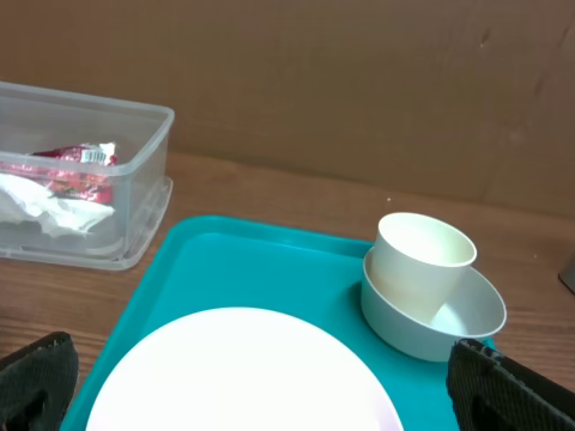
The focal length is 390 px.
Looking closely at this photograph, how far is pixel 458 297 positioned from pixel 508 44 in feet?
1.186

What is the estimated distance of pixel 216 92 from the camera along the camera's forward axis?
0.565 meters

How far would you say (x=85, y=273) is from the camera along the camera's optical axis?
34.0cm

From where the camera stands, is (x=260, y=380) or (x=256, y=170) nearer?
(x=260, y=380)

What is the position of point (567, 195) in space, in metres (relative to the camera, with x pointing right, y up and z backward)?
(0.438, 0.031, -0.631)

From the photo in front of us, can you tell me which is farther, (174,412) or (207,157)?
(207,157)

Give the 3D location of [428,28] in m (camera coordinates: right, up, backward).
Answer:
(0.182, 0.244, -0.515)

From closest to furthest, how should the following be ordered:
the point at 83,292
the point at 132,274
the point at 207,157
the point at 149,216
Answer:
1. the point at 83,292
2. the point at 132,274
3. the point at 149,216
4. the point at 207,157

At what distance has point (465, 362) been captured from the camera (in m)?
0.091

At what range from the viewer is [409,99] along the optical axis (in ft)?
1.843

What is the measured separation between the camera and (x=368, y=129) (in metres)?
0.585

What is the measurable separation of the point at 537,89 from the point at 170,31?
51.1 centimetres

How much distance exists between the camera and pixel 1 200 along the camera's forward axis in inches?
12.57

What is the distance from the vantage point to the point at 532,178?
2.029 ft

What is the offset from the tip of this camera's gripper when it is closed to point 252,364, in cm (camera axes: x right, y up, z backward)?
(-1.9, -7.3, -18.2)

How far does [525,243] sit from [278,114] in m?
0.388

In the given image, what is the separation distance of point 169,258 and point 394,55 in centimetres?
40.0

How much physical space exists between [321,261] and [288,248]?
0.129 feet

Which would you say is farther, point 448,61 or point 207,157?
point 207,157

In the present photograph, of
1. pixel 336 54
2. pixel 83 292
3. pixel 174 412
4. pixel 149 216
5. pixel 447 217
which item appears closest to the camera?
pixel 174 412

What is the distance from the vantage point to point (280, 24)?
0.517m

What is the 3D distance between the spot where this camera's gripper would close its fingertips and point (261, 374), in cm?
19.5

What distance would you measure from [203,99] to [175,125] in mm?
61

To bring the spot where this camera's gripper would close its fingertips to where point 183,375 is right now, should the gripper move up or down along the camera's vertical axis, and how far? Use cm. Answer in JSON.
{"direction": "down", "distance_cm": 7.3}

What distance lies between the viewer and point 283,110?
1.887ft

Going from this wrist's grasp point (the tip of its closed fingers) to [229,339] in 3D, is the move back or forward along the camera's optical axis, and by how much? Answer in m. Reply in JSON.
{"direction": "forward", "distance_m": 0.189}

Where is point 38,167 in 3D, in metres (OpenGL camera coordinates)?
(-0.198, 0.039, -0.297)
